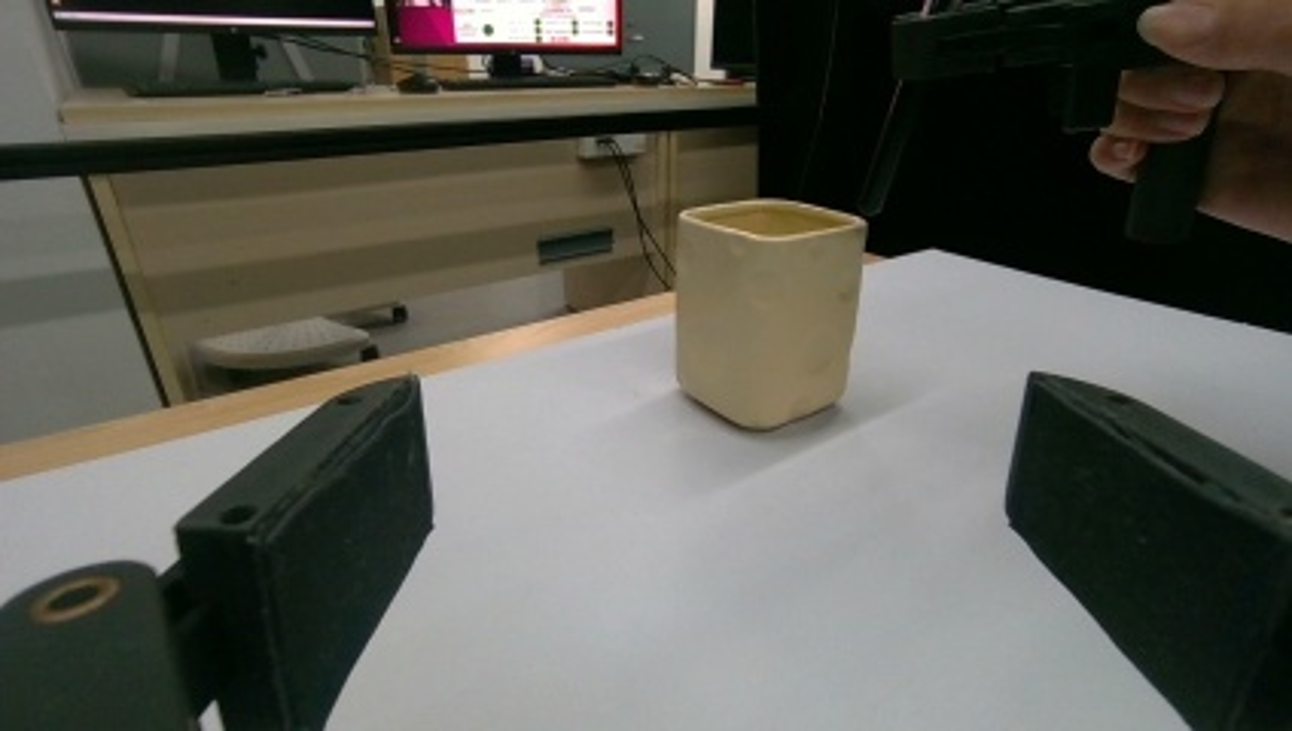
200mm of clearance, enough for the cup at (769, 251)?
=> Yes
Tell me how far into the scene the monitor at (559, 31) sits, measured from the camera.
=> 1759mm
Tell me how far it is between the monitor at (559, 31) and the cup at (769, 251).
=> 1696mm
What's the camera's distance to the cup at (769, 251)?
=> 313mm
